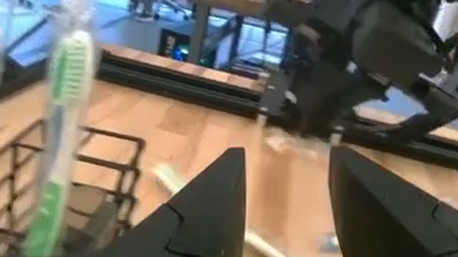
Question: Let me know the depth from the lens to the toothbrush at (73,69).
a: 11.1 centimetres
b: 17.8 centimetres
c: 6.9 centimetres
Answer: b

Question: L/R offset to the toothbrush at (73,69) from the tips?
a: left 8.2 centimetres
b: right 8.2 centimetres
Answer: a

